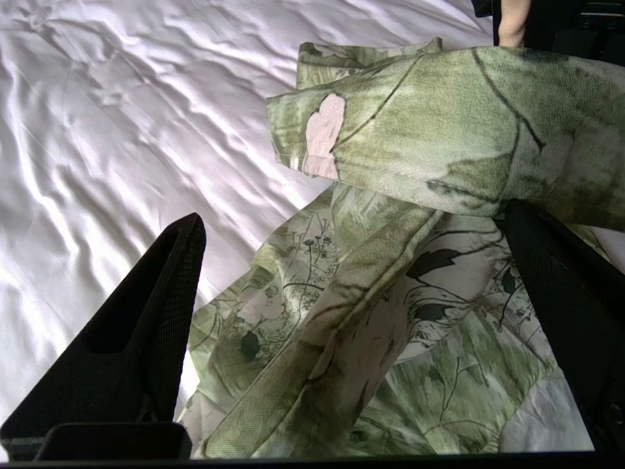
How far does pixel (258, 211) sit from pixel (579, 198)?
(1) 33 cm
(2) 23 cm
1

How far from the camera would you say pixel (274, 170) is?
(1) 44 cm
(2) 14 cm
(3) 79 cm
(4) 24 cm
1

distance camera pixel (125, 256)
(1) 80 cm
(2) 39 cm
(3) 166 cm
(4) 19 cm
2

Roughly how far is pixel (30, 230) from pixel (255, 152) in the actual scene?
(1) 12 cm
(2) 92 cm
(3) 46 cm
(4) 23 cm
4

